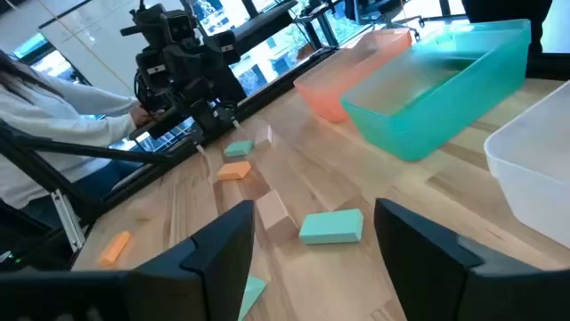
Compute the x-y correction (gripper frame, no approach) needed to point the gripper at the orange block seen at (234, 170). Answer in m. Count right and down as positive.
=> (-0.109, 0.137)
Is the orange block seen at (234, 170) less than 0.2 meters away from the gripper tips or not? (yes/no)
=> No.
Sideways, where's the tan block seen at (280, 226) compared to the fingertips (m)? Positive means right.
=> -0.023
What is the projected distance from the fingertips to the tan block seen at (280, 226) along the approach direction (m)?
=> 0.172
